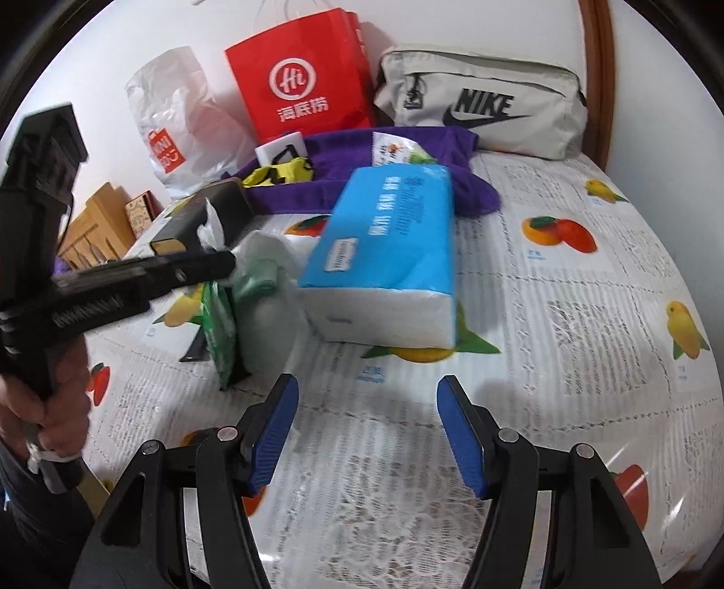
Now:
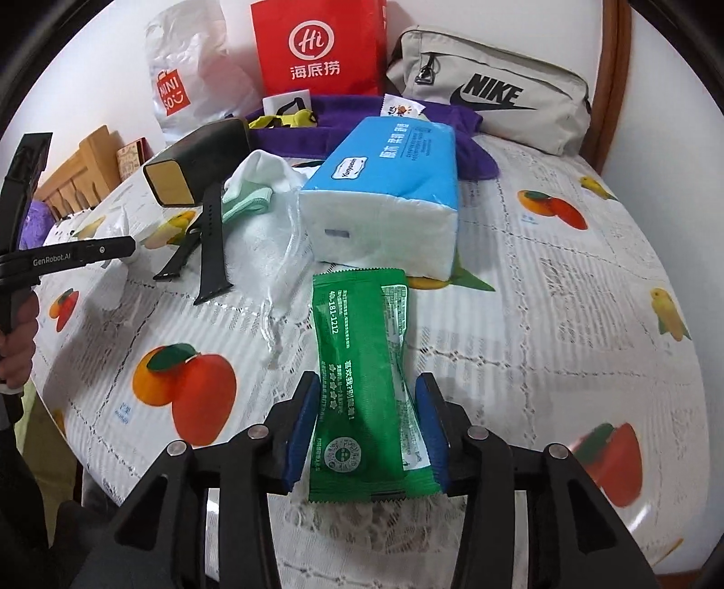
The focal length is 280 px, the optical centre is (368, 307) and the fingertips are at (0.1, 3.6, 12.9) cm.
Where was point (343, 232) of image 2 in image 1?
[344, 319]
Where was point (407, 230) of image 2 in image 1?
[404, 315]
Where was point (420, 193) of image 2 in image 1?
[412, 280]
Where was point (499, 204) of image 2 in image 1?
[504, 243]
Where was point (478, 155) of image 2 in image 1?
[477, 188]
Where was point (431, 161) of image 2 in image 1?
[423, 230]
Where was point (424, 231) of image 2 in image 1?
[421, 315]
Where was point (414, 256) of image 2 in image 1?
[416, 333]
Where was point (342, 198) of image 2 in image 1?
[337, 294]
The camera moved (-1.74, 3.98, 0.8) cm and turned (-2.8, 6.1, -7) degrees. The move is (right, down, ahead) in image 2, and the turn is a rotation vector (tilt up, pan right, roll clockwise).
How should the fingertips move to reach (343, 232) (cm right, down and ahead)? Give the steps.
In image 1: (344, 319)
Lens distortion: small
With the camera's turn undone = (344, 319) rotated by (2.8, -6.1, 7) degrees = (313, 301)
Disparity in y = 301 - 232 = 69 px
Pixels from centre = 301 - 307 = -6 px
Depth = (focal length · move down - pixels from centre · move ahead) / disparity = (280 · 3.98 - (-6) · 0.8) / 69 = (1114.4 - (-4.8)) / 69 = 1119.2 / 69 = 16.2 cm
Right of the camera ≈ -1.5 cm
Down from the camera ≈ -4.5 cm
Offset = (right, down, depth) - fingertips = (-1.5, -4.5, 16.2) - (0.1, 3.6, 12.9) = (-1.6, -8.1, 3.3) cm
If I closed now, would that point be between the fingertips? no
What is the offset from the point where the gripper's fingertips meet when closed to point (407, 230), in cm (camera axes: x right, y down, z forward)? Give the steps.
In image 1: (404, 315)
Lens distortion: small
With the camera's turn undone = (404, 315) rotated by (2.8, -6.1, 7) degrees = (374, 304)
Disparity in y = 304 - 230 = 74 px
Pixels from centre = 304 - 307 = -3 px
Depth = (focal length · move down - pixels from centre · move ahead) / disparity = (280 · 3.98 - (-3) · 0.8) / 74 = (1114.4 - (-2.4)) / 74 = 1116.8 / 74 = 15.1 cm
Right of the camera ≈ 2.2 cm
Down from the camera ≈ -4.3 cm
Offset = (right, down, depth) - fingertips = (2.2, -4.3, 15.1) - (0.1, 3.6, 12.9) = (2.1, -7.9, 2.2) cm
If I closed now, would that point be between the fingertips? no
